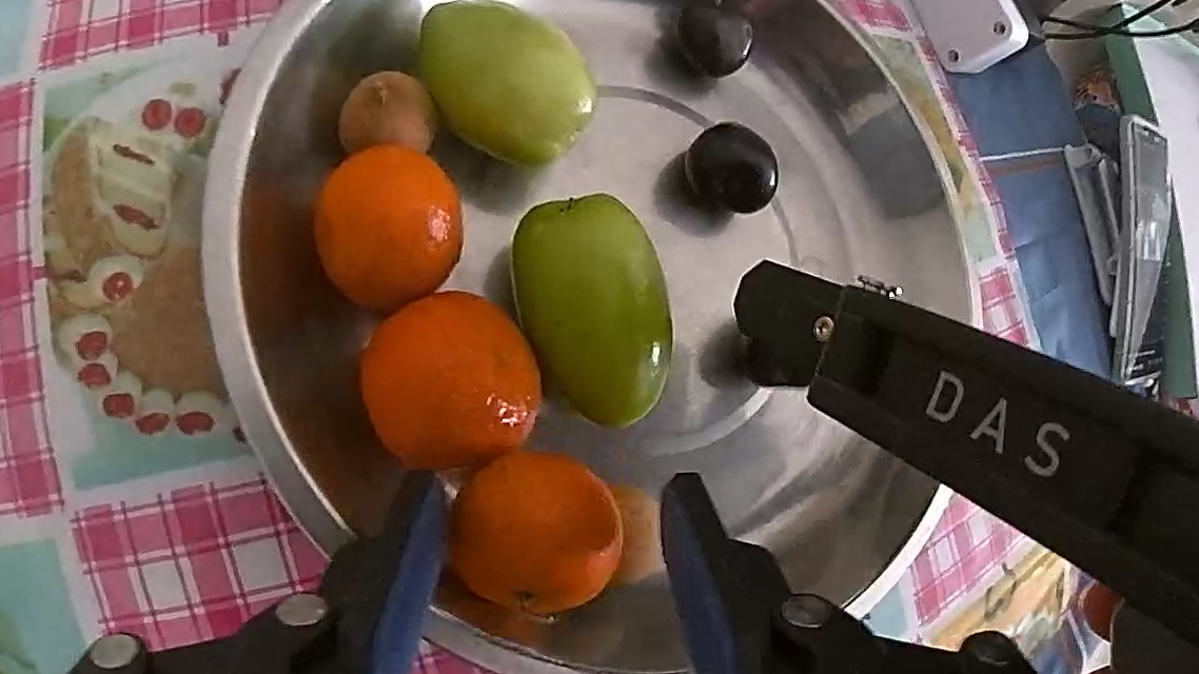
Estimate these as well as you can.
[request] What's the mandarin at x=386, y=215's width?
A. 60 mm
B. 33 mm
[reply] B
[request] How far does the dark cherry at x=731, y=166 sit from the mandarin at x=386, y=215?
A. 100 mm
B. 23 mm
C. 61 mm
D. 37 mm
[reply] A
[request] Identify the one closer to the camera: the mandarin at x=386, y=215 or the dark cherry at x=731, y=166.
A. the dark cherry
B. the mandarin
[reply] B
